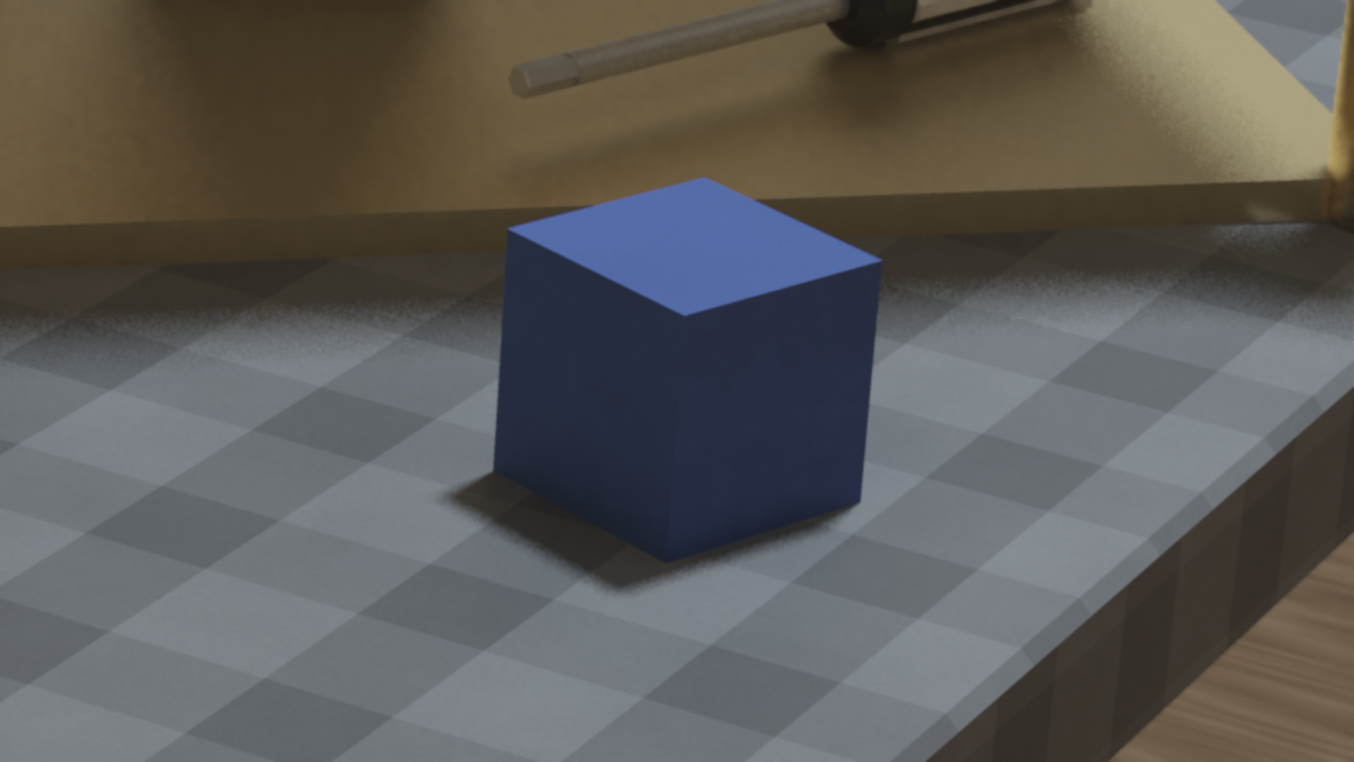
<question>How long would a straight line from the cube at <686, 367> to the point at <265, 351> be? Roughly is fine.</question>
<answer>Approx. 9 centimeters.</answer>
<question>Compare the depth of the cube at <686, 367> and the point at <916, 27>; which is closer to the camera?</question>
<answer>The cube at <686, 367>.</answer>
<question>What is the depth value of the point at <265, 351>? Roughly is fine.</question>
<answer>Approx. 79 centimeters.</answer>
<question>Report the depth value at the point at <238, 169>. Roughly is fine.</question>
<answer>Approx. 83 centimeters.</answer>
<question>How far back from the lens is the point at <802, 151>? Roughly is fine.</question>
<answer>Approx. 86 centimeters.</answer>
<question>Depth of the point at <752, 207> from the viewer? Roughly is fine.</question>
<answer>Approx. 76 centimeters.</answer>
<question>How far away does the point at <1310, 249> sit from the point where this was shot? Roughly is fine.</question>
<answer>Approx. 85 centimeters.</answer>
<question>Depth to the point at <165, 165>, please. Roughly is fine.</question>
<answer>Approx. 83 centimeters.</answer>
